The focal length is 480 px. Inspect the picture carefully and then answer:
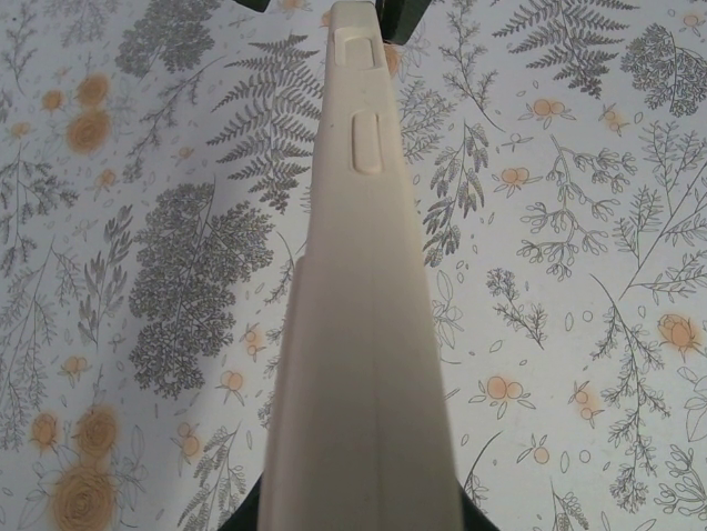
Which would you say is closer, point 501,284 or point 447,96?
point 501,284

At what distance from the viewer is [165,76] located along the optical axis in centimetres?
39.5

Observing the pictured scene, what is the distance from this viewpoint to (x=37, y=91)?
0.41m

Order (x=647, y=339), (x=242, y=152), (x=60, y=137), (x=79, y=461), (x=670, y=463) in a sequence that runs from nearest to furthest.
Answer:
1. (x=670, y=463)
2. (x=647, y=339)
3. (x=79, y=461)
4. (x=242, y=152)
5. (x=60, y=137)

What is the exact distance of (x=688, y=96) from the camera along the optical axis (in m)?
0.32

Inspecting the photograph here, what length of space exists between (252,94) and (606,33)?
265mm

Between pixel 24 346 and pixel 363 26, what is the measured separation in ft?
1.15

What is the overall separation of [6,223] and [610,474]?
0.46 metres

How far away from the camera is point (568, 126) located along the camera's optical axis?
32.7 centimetres

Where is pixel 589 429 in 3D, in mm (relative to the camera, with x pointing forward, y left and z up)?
(269, -132, -91)

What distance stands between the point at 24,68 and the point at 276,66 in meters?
0.24

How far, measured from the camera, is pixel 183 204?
0.35 m

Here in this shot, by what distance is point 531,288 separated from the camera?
297 millimetres

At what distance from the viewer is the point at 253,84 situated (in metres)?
0.38

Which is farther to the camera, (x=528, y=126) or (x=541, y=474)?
(x=528, y=126)

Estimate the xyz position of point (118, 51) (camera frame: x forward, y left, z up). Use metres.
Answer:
(0.412, 0.206, 0.187)

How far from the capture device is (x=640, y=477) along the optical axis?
0.26 m

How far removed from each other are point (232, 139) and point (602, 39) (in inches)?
10.99

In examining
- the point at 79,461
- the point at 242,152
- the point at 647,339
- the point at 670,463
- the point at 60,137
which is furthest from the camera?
the point at 60,137

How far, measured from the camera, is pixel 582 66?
33.9 cm

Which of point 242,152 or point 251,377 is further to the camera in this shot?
point 242,152

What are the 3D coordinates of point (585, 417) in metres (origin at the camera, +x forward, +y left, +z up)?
(0.271, -0.130, -0.085)

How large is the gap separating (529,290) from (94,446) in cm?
29.6
